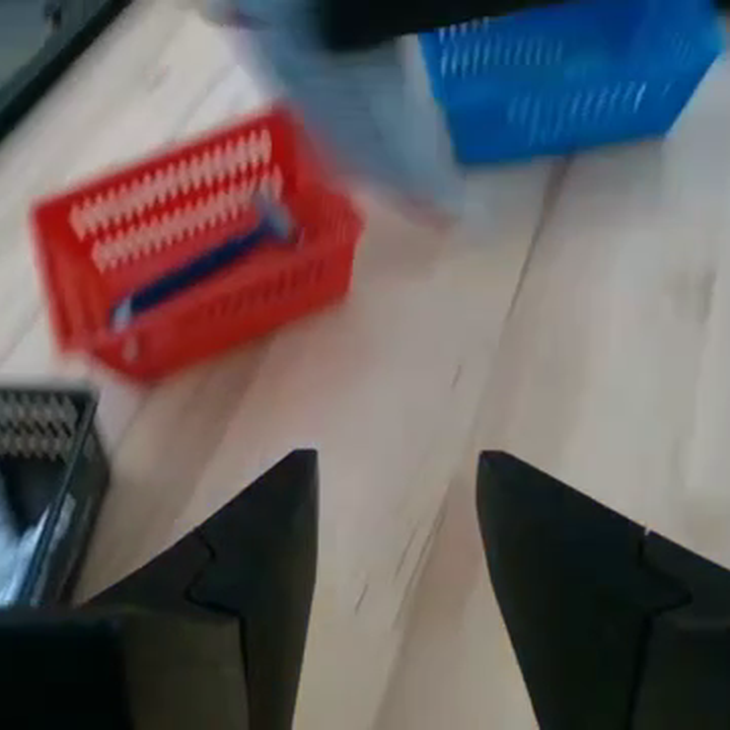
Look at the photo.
the dark blue razor at pixel (x=195, y=264) L/R of the fingertips ... Left.
gripper approach distance the dark blue razor at pixel (x=195, y=264) ... 26.8 centimetres.
